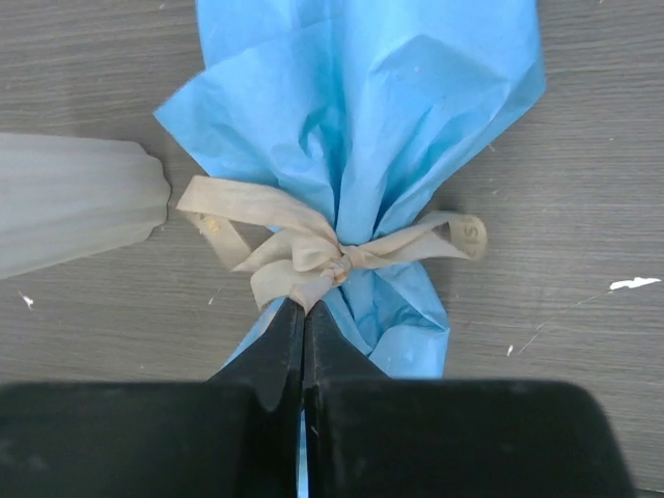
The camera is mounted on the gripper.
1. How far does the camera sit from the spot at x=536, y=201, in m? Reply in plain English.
The distance between the lens and the spot at x=536, y=201 is 0.305 metres.
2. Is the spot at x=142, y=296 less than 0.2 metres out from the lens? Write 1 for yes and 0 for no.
0
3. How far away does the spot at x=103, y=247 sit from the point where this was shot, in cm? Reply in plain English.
The z-distance from the camera to the spot at x=103, y=247 is 30.5 centimetres.
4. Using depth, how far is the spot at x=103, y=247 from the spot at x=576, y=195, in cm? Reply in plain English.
Taking depth into account, the spot at x=103, y=247 and the spot at x=576, y=195 are 32.1 centimetres apart.
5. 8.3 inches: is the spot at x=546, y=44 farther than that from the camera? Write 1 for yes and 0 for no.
1
